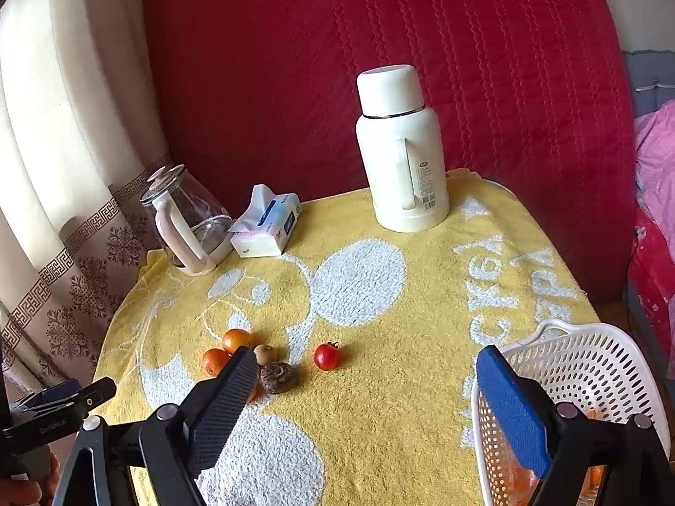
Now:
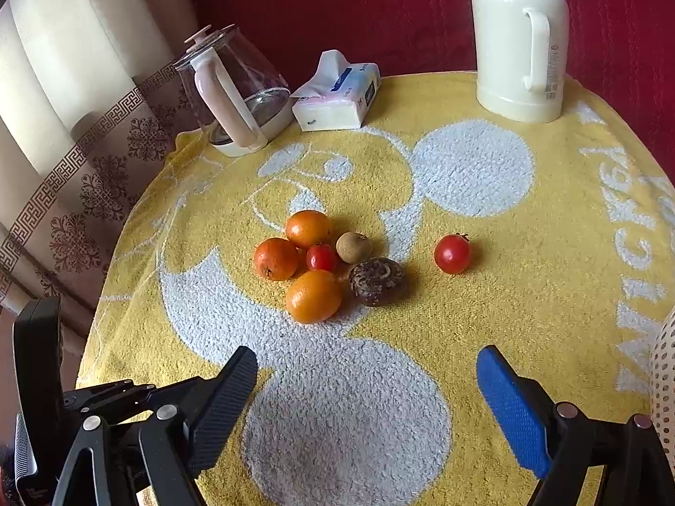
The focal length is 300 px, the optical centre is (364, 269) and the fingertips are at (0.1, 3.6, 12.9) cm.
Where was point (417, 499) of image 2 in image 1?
out of view
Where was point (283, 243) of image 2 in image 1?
[220, 352]
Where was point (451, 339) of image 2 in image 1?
[324, 414]
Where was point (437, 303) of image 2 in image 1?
[317, 391]
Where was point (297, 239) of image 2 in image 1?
[229, 349]
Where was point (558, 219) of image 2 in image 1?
[418, 318]
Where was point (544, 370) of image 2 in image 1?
[391, 434]
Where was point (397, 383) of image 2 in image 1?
[290, 443]
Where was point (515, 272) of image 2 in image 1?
[374, 365]
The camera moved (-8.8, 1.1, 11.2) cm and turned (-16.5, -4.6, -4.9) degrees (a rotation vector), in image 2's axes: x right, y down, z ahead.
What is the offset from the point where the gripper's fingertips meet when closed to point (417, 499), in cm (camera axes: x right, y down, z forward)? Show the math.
In image 1: out of view, so can't triangulate
Estimated depth ≈ 14.9 cm
Right of the camera ≈ 3.4 cm
Down from the camera ≈ 14.8 cm
From the fingertips = (right, down, depth) - fingertips = (3.4, 14.8, 14.9) - (0.1, 3.6, 12.9) = (3.3, 11.2, 2.0) cm
Between the fingers? no
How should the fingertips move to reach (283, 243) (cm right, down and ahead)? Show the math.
In image 1: (220, 352)
Lens distortion: too large to triangulate
Estimated depth ≈ 24.9 cm
Right of the camera ≈ -6.8 cm
Down from the camera ≈ -2.3 cm
From the fingertips = (right, down, depth) - fingertips = (-6.8, -2.3, 24.9) - (0.1, 3.6, 12.9) = (-6.9, -5.9, 12.0) cm
Between the fingers? no
